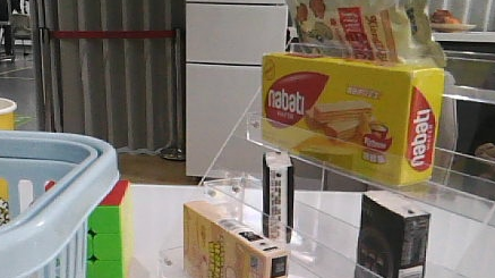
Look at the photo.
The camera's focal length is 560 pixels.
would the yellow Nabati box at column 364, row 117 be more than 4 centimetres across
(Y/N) Y
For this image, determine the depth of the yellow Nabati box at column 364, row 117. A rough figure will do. 46 centimetres.
